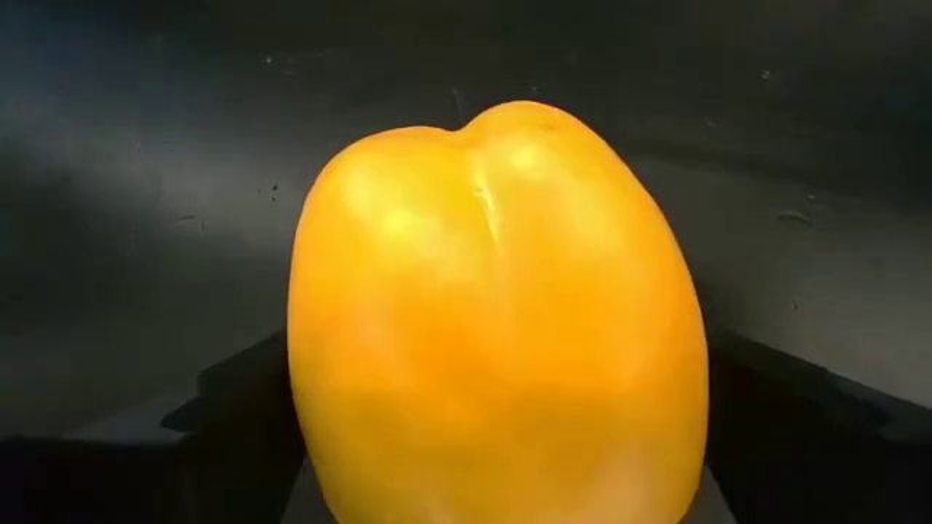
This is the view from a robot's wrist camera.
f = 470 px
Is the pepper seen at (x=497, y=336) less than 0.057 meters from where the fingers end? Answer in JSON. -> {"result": true}
